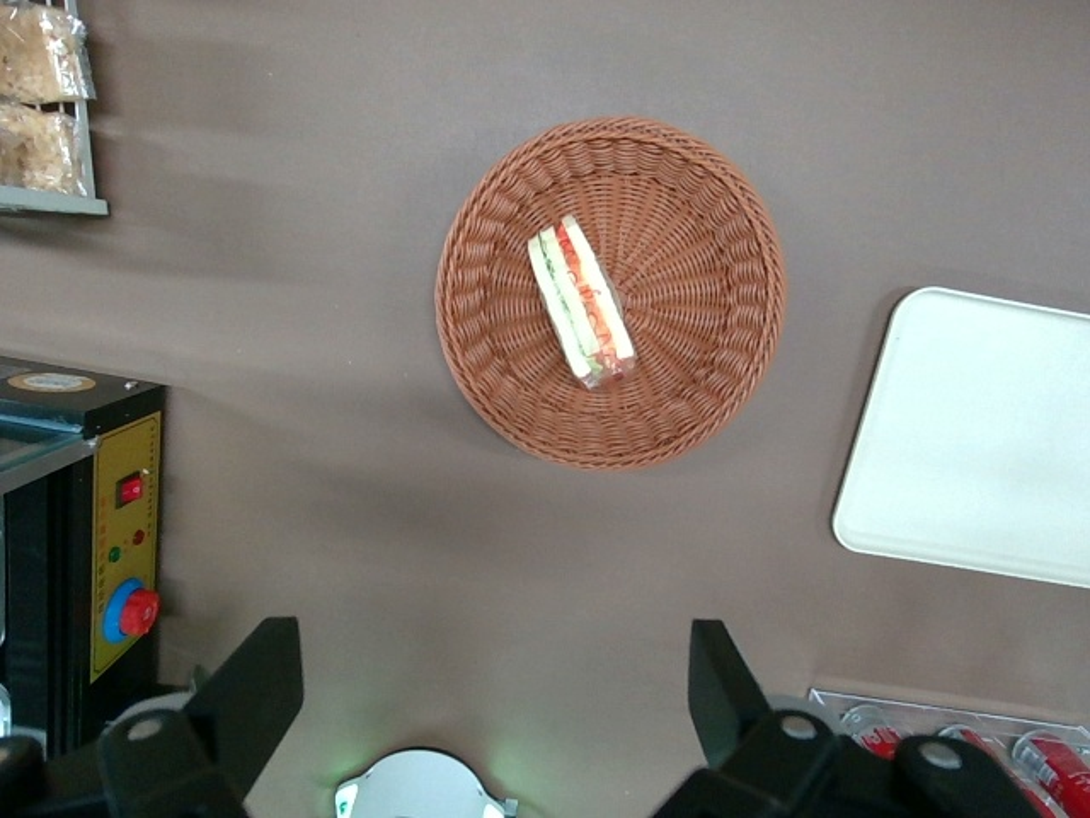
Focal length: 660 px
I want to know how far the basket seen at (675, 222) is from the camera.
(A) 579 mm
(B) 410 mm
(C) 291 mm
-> A
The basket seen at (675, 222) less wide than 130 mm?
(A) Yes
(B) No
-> B
